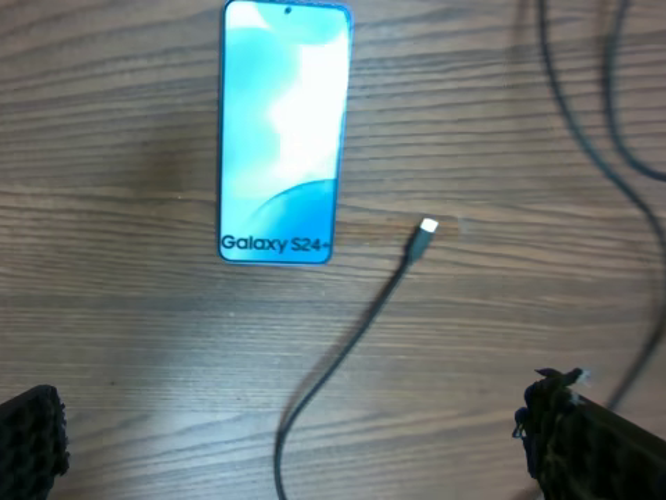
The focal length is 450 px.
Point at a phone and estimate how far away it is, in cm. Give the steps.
Pixel: (285, 36)
Opposite edges: (219, 131), (343, 134)
Size in the image = sqrt((343 - 219)^2 + (134 - 131)^2) = 124 px
Real size: about 7.6 cm
Distance = focal length * real size / size in the image = 450 * 7.6 / 124 = 27.6 cm
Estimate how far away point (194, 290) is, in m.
0.309
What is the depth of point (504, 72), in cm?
28.7
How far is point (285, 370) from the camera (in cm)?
33.2
